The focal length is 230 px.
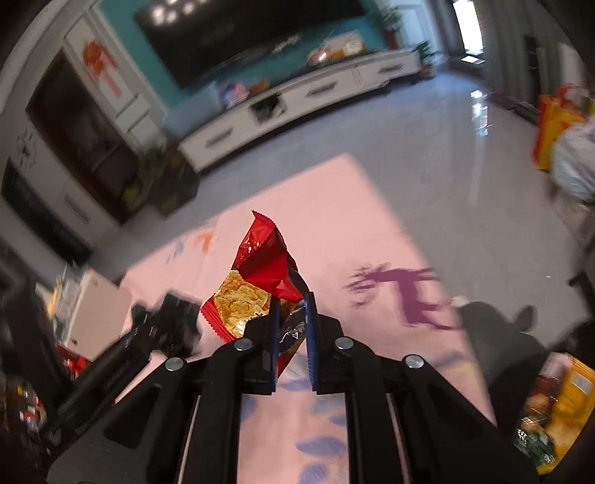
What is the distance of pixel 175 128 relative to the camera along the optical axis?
1519mm

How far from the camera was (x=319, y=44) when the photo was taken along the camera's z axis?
1.36 metres

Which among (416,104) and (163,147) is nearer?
(416,104)

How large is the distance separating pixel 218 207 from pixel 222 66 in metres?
1.20

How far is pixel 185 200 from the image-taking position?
1672mm

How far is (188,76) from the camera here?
1.36 m

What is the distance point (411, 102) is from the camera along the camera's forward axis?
130.5 cm

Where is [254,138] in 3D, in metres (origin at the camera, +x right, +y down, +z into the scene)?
(-0.331, -0.842, 1.733)

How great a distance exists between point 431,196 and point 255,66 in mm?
1641

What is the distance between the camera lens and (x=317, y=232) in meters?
0.29

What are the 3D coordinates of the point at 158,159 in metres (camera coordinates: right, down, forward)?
(-1.190, -0.713, 1.656)

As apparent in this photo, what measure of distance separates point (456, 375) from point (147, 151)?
7.438 ft

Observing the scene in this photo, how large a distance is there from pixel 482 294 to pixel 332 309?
0.57 metres

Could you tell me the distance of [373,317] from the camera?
19.8cm

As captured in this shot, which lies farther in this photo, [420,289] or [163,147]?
[163,147]

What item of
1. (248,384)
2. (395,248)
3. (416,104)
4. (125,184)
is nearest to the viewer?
(248,384)

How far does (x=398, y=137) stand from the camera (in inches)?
42.61

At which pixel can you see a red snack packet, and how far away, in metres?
(260,275), 0.125 metres
